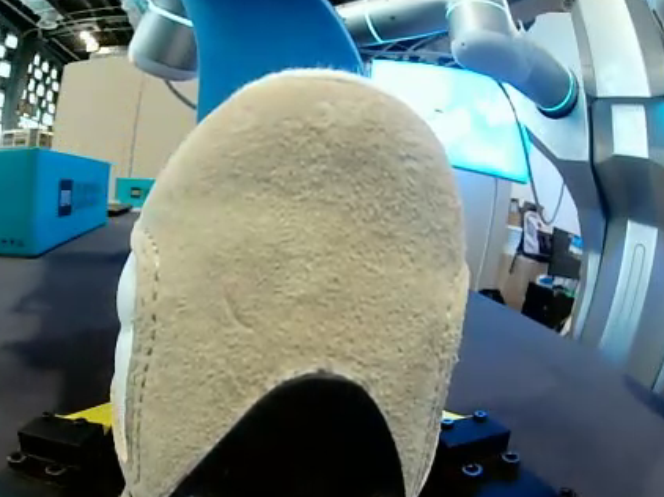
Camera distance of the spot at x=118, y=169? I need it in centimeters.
202.7 cm.

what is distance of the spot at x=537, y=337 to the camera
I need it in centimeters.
32.9 cm.

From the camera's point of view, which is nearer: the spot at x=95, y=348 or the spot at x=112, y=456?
The spot at x=112, y=456.

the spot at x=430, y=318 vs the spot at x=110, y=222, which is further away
The spot at x=110, y=222.

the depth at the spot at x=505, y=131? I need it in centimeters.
169.5 cm.

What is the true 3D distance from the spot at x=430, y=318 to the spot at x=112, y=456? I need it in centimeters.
7.9 cm.

